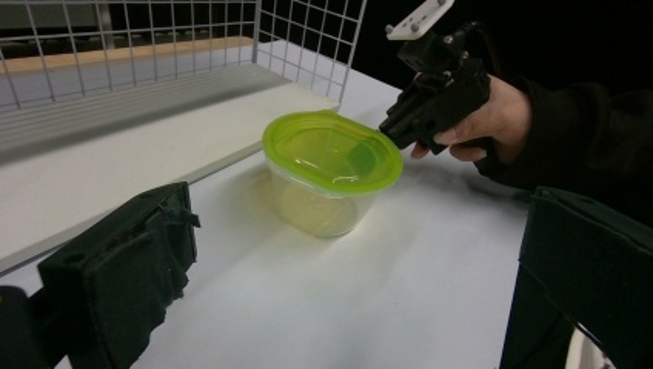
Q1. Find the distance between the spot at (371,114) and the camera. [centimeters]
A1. 46.8 cm

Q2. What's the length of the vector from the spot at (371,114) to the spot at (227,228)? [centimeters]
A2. 29.2 cm

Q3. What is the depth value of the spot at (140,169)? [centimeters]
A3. 25.5 cm

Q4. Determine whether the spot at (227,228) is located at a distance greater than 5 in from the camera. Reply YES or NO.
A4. YES

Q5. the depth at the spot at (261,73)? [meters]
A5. 0.458 m

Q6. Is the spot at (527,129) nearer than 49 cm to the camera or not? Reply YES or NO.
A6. YES

